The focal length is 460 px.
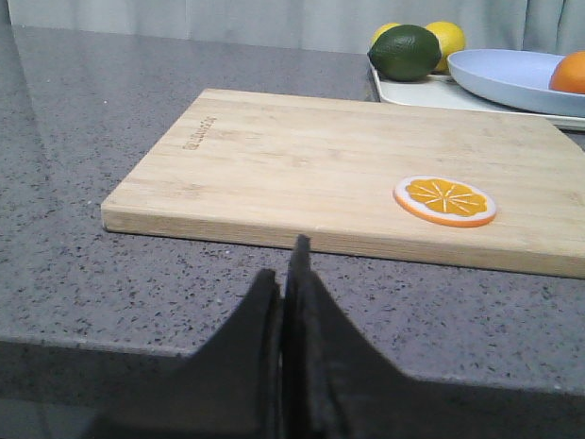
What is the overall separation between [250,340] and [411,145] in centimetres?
30.0

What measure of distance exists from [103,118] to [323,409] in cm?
40.3

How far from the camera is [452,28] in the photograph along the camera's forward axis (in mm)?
610

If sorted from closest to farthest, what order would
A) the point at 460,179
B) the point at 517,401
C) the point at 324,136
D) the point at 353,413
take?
the point at 353,413, the point at 517,401, the point at 460,179, the point at 324,136

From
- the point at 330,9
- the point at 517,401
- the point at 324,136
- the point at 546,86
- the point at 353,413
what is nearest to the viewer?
the point at 353,413

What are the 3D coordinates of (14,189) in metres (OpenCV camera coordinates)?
(-0.176, -0.019, 0.295)

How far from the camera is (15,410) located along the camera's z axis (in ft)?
0.664

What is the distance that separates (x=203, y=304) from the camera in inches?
8.43

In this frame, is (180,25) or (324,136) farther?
(180,25)

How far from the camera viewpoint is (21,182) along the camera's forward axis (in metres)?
0.303

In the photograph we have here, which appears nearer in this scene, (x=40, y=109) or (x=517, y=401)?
(x=517, y=401)

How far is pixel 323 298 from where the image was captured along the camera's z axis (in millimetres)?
102

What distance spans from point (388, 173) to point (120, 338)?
197 millimetres

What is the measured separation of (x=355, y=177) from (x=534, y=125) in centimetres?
22.1

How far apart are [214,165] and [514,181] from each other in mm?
201

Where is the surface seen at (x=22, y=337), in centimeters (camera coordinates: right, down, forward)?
(-11.0, 4.8, 19.2)

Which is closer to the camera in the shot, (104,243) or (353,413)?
(353,413)

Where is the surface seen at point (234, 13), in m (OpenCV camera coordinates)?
(-0.092, -0.325, 0.720)

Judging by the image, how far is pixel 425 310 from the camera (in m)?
0.221

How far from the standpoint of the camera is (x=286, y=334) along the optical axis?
0.376 feet

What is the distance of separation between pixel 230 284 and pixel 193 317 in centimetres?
2.7

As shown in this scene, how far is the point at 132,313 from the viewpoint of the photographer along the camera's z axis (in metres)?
0.207

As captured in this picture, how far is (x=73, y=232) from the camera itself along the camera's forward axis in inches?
10.11
